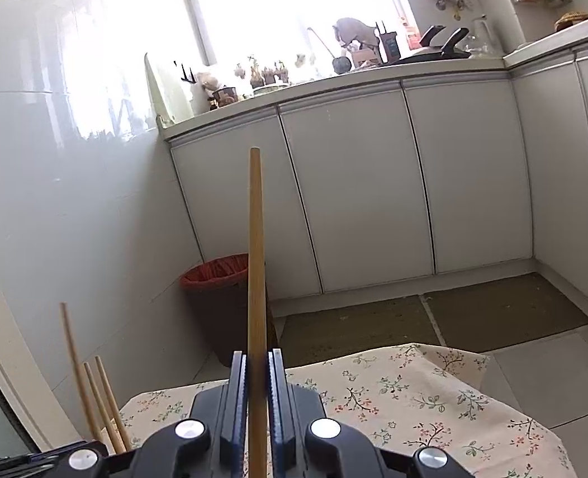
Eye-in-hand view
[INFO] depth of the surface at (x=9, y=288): 18 in
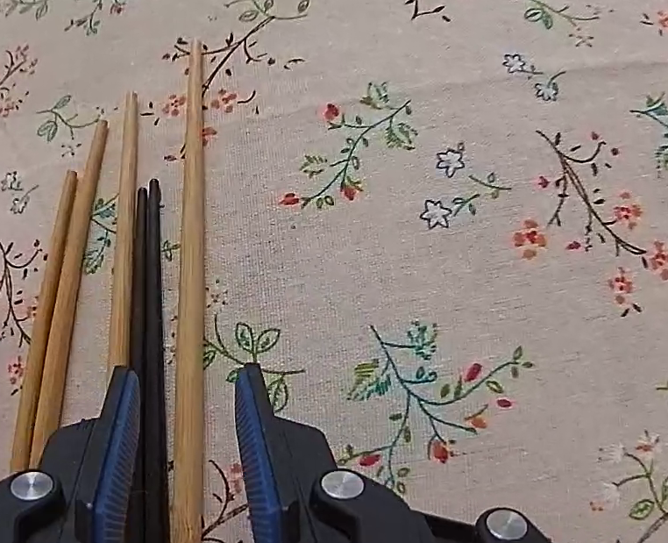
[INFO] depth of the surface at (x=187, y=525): 6 in
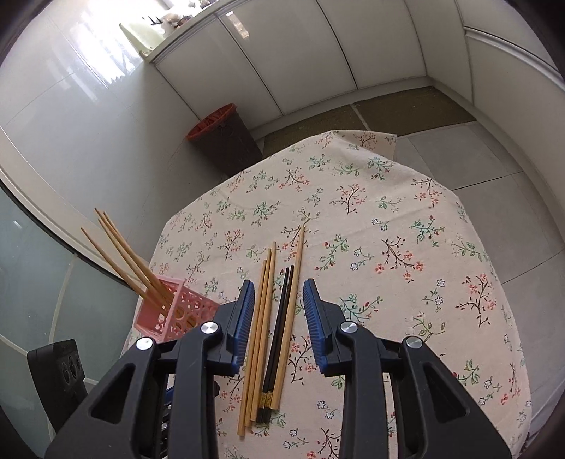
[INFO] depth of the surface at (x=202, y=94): 35 in
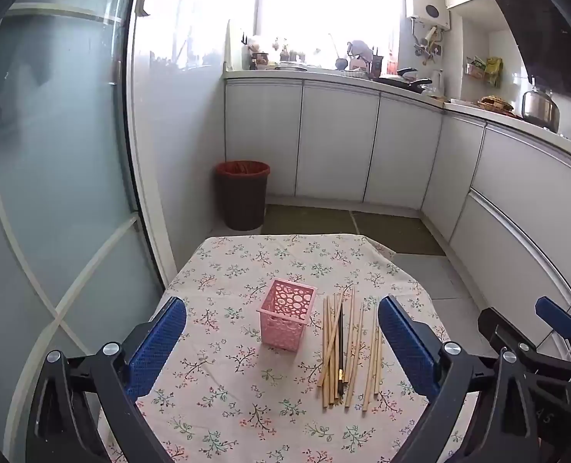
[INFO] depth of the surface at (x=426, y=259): 41 in
